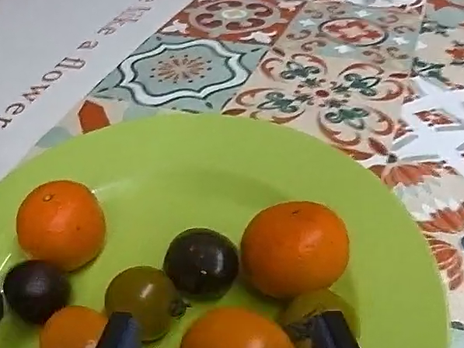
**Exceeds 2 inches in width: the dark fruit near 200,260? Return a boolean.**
false

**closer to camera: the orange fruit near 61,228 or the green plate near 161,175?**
the orange fruit

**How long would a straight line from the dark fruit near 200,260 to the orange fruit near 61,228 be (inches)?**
2 inches

